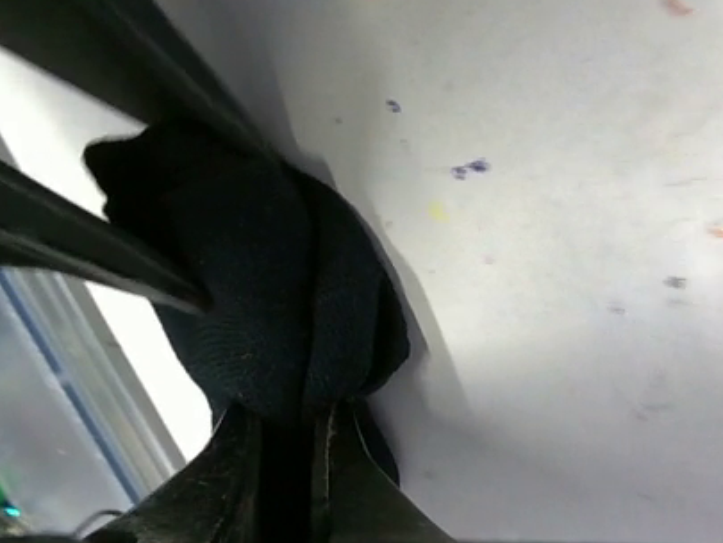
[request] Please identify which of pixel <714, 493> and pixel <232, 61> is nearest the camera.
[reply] pixel <714, 493>
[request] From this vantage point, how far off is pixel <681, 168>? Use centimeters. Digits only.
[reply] 8.7
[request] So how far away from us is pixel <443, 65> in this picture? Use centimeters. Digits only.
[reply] 10.3
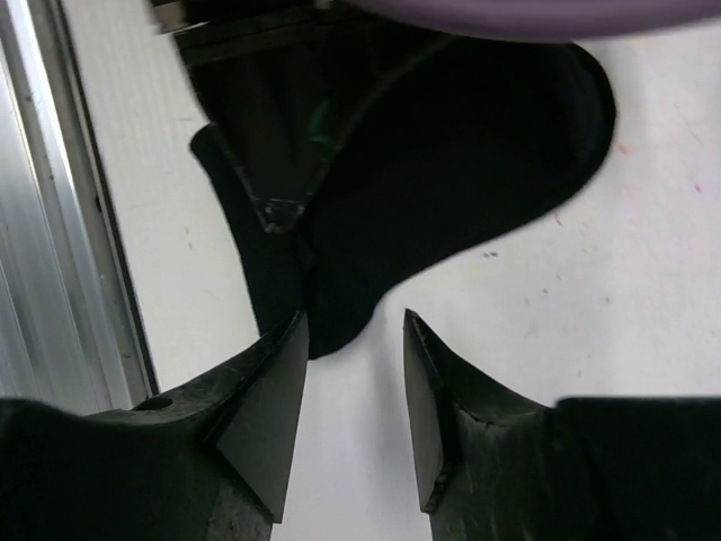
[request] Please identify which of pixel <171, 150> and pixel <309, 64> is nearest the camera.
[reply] pixel <309, 64>
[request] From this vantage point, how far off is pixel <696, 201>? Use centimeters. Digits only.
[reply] 21.1
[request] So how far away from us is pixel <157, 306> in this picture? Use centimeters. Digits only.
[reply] 22.6
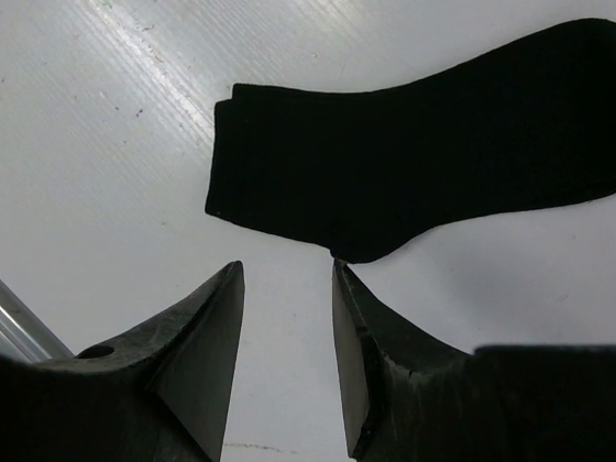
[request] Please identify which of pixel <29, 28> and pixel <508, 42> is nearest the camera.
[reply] pixel <508, 42>
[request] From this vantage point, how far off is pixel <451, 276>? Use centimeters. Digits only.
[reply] 27.1
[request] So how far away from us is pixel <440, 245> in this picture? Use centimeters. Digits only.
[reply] 26.7
